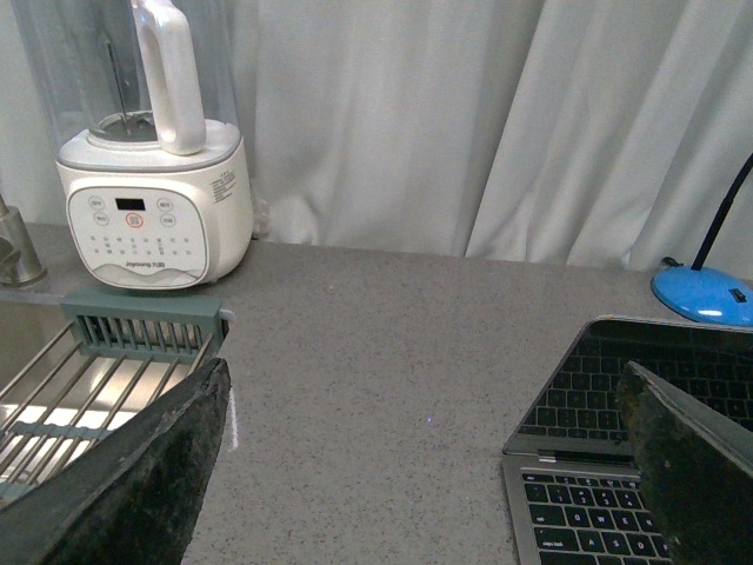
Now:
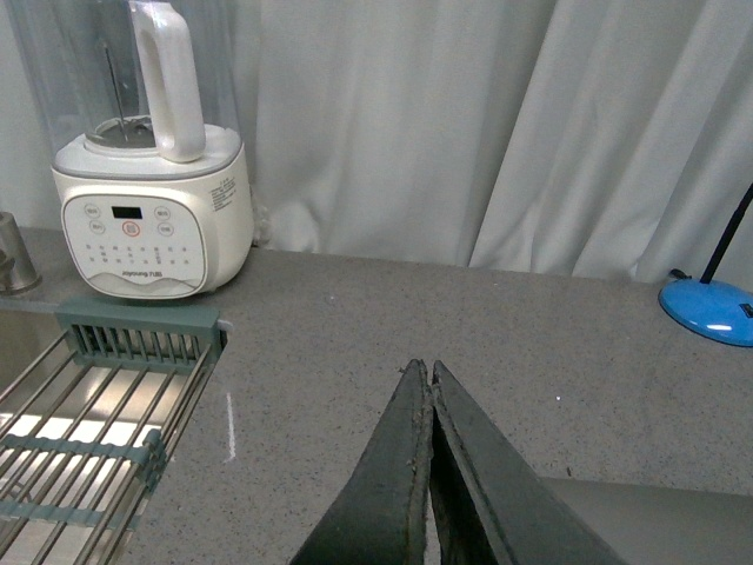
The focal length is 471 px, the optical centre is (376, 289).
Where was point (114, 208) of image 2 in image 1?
[118, 200]
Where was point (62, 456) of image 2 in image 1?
[70, 441]
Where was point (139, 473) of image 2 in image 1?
hidden
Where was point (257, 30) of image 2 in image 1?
[254, 26]
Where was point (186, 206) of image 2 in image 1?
[188, 198]
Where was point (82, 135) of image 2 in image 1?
[86, 130]
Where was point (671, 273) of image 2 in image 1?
[663, 261]
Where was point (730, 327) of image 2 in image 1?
[720, 312]
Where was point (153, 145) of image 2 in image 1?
[155, 139]
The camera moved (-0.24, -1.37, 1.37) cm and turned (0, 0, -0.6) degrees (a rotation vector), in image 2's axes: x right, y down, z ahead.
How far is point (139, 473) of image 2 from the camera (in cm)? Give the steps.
Match in image 1: hidden, so can't triangulate
Depth by eye ≈ 41.0 cm
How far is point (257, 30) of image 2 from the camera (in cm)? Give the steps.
Match in image 1: (254, 26)
Lens distortion: small
Corrected for the turn = (254, 26) rotated by (0, 0, 0.6) degrees = (257, 25)
Disparity in y = 25 − 30 = -5 px, too small to triangulate
Depth by eye ≈ 57.6 cm
